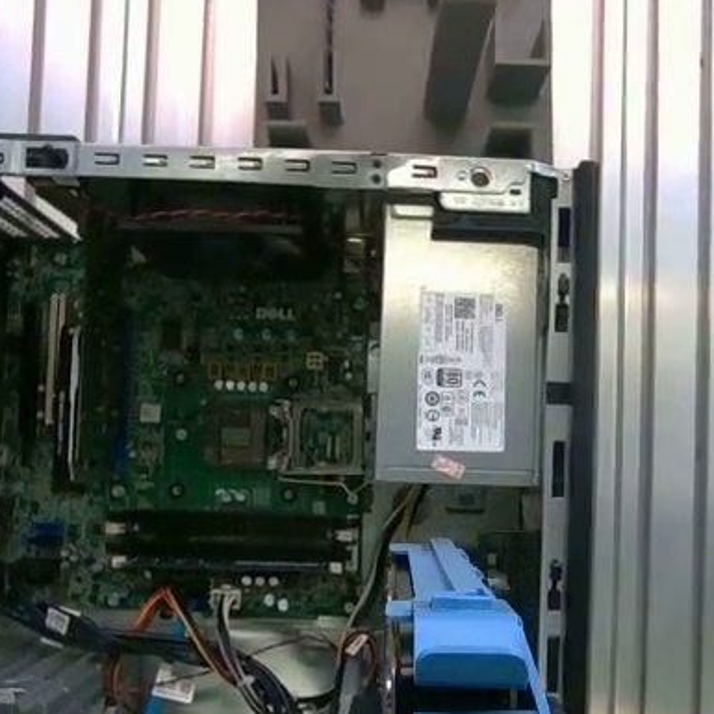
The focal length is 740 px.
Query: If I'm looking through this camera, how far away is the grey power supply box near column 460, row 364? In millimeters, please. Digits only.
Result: 358
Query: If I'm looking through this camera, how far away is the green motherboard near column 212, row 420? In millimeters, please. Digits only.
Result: 492
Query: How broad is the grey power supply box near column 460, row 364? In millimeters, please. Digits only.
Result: 78
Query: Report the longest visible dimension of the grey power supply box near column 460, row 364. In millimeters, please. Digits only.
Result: 119
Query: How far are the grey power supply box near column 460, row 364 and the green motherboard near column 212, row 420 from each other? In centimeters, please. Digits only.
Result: 20.7
